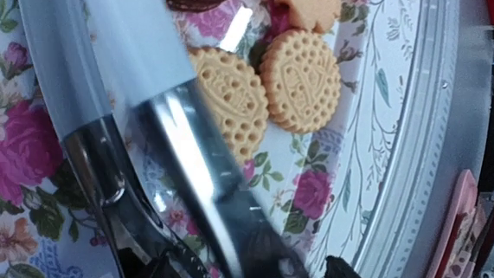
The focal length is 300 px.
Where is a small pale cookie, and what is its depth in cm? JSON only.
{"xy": [299, 72], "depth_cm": 12.5}
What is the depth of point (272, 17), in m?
0.13
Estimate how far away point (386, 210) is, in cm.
22.3
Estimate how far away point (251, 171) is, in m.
0.13
